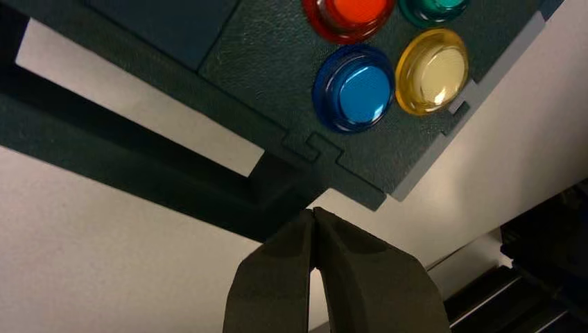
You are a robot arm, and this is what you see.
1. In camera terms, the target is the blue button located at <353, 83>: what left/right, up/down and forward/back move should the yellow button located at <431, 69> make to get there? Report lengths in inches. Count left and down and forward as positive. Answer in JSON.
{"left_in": 1.2, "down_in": 0.3, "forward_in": -0.3}
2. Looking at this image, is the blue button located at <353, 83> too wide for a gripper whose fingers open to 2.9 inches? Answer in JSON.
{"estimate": false}
